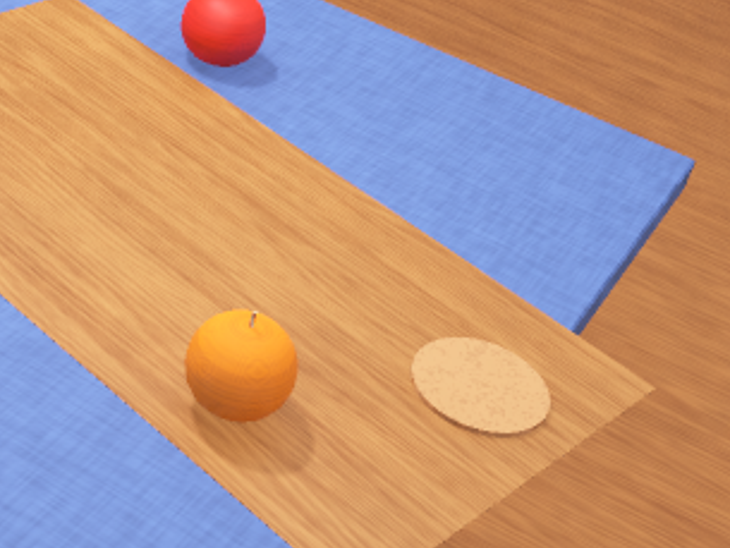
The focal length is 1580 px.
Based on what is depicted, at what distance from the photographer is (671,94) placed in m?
2.797

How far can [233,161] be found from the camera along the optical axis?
44.47 inches

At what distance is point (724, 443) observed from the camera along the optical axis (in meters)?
2.061

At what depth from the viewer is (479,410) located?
96.9 centimetres

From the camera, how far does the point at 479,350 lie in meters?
1.016

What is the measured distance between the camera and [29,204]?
1.030 meters
